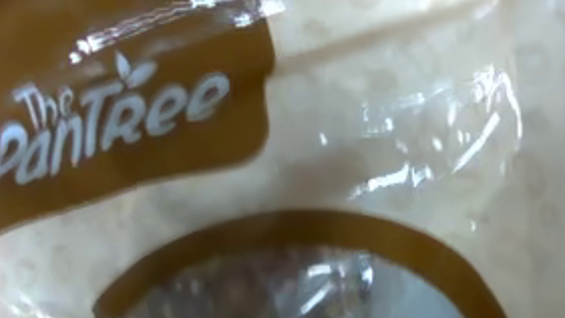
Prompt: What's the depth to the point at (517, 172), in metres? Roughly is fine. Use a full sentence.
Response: The distance between the lens and the point at (517, 172) is 0.09 meters.

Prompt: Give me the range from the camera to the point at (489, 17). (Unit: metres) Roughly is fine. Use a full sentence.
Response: From the viewpoint of this photo, the point at (489, 17) is 0.09 meters away.

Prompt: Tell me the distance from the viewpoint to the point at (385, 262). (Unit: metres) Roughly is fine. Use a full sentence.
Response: The z-distance from the camera to the point at (385, 262) is 0.10 meters.

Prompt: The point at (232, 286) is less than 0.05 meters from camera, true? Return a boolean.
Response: False

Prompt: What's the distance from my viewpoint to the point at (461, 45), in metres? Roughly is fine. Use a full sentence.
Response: From where the picture was taken, the point at (461, 45) is about 0.09 meters away.

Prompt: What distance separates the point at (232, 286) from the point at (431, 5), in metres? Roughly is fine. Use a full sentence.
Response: Taking depth into account, the point at (232, 286) and the point at (431, 5) are 0.05 meters apart.

